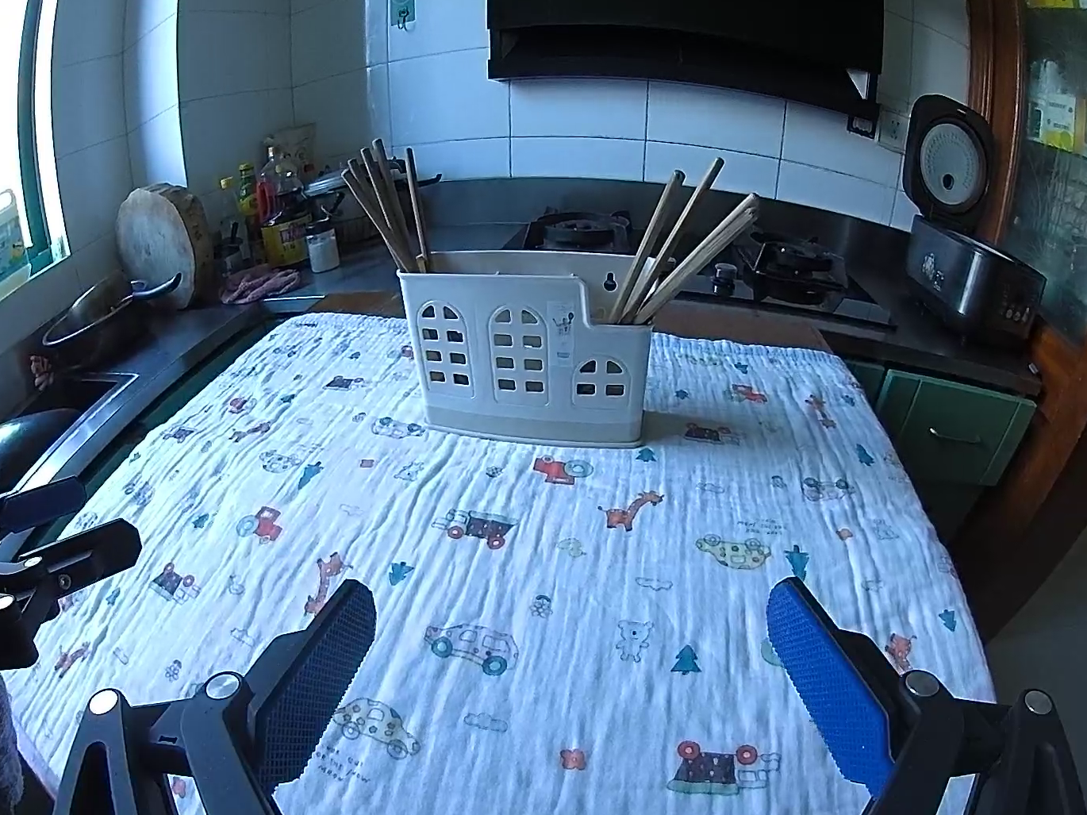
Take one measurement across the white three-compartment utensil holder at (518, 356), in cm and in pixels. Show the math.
Physical size ≈ 15.6 cm
Edge pixels: (522, 440), (526, 250)
Apparent size = √((526 - 522)² + (440 - 250)²) = 190 px
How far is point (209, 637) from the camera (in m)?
0.238
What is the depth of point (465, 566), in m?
0.299
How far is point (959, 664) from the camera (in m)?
0.216
